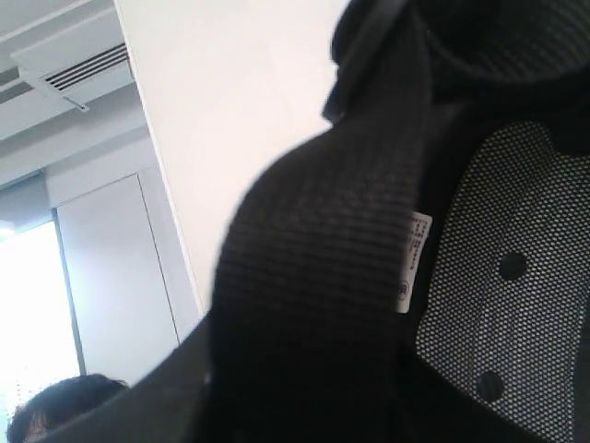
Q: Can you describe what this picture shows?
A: A tilted indoor view shows a blurry dark object close to the camera, a black mesh panel on the right, and a white wall, a ceiling vent, a bright window and some dark hair on the left.
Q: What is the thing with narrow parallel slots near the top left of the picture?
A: It is an air vent in the ceiling.
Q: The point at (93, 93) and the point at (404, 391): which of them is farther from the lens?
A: point at (93, 93)
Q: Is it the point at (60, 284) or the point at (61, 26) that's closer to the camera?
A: point at (61, 26)
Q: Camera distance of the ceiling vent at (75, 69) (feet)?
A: 9.1
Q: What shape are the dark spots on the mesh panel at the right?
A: Round.
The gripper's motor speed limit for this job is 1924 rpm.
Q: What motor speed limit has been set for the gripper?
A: 1924 rpm
